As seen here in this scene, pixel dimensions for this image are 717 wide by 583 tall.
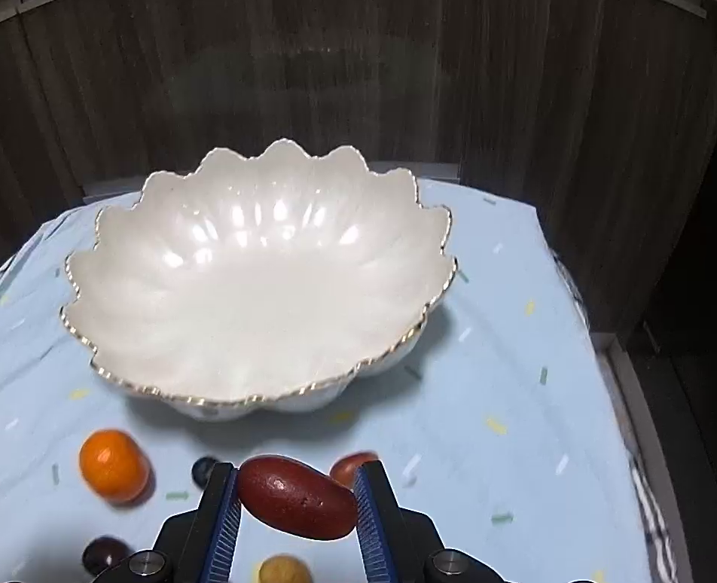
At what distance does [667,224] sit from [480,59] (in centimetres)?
42.1

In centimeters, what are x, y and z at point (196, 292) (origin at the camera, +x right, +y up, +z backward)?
(-13.2, 0.1, -36.6)

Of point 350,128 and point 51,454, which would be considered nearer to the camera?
point 51,454

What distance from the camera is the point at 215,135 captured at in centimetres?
60.4

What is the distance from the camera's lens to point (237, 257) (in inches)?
15.69

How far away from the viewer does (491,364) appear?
0.315 meters

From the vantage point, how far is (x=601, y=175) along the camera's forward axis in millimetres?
635

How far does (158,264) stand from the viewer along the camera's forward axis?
376 mm

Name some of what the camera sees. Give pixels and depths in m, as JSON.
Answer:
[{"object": "empty white scalloped bowl", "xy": [252, 287], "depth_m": 0.369}, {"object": "tan round fruit", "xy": [284, 578], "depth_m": 0.192}, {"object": "dark plum", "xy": [105, 555], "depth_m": 0.189}, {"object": "dark red oval fruit", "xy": [297, 498], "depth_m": 0.103}]

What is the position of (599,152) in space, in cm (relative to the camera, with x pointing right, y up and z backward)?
(36.2, 21.5, -60.9)

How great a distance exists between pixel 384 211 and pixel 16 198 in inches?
25.86

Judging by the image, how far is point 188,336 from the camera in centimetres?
32.9

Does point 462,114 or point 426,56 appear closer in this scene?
point 426,56

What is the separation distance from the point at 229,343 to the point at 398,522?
0.861ft

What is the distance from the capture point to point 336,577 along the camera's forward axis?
210 millimetres

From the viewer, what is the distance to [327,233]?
1.346 feet

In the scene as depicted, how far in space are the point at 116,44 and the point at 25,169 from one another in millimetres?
278

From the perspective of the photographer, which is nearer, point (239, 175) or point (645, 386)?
point (239, 175)
